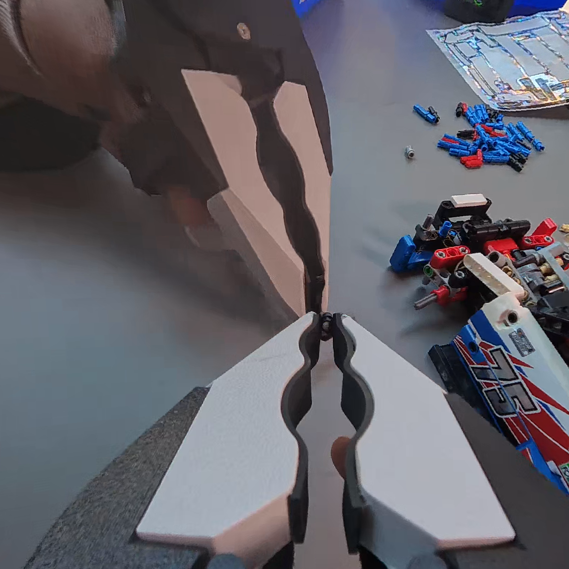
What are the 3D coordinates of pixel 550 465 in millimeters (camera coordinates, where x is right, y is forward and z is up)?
(114, 142, -77)

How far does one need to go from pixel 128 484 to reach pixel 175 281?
15.5 centimetres

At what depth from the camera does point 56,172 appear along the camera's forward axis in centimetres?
26.2

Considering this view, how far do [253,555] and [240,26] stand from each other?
0.589ft

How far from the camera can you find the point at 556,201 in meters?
0.31

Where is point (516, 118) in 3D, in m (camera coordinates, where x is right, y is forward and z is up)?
(0.228, 0.386, 0.154)

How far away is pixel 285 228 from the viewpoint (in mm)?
168

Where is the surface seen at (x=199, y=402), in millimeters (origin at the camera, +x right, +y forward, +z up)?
(-19, 91, -29)

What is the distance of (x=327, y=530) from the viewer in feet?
0.47

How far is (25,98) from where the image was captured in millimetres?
277

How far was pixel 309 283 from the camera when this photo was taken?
6.92 inches

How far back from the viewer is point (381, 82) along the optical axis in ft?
1.28

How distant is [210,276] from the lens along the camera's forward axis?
8.78 inches

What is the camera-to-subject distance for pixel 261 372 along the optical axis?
0.329ft
